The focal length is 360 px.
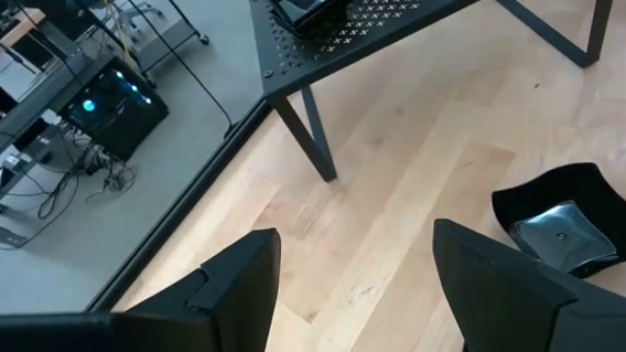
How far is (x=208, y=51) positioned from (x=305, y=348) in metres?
2.749

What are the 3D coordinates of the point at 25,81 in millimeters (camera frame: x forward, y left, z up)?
(2208, 1774, 587)

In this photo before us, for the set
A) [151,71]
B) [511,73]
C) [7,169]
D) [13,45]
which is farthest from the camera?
[151,71]

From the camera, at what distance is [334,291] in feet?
1.178

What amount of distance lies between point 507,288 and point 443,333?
0.866 ft

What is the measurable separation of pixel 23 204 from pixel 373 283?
309.0cm

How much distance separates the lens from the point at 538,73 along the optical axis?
403 mm

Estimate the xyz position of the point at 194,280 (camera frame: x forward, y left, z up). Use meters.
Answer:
(0.071, 0.023, -0.021)

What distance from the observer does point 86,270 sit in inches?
75.83

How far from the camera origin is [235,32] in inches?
107.19

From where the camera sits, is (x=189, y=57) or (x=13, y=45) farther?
(x=189, y=57)

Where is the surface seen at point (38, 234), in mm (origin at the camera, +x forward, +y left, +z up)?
(2335, 1785, -378)

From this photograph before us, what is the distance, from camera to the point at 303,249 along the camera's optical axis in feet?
1.318

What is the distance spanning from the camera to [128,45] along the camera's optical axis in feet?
9.330

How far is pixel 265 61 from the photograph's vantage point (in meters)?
0.357

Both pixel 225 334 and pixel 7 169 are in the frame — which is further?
pixel 7 169

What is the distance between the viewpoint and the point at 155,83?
2.799 m

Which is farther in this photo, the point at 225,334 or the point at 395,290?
the point at 395,290

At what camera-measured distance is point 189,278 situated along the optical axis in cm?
7.1

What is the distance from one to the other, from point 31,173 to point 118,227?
3.546 feet

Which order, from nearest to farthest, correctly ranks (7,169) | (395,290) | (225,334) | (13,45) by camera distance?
(225,334) < (395,290) < (13,45) < (7,169)

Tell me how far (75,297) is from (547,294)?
7.444ft

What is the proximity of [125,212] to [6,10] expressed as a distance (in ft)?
4.605
